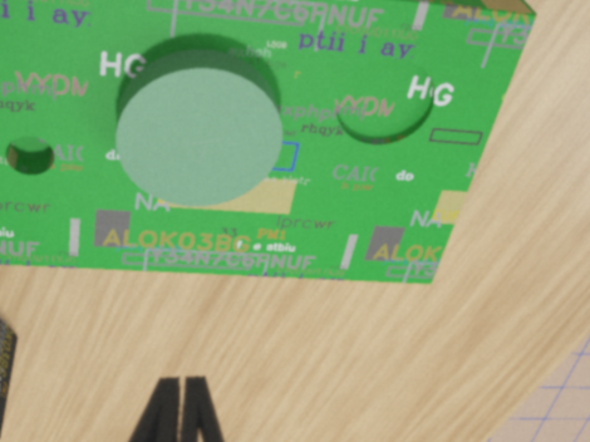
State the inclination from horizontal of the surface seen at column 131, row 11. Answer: 0°
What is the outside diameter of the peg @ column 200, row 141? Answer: 5 cm
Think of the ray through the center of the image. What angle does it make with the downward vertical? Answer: 41°
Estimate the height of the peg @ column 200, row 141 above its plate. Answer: 1 cm
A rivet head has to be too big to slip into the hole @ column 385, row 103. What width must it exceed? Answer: 3 cm
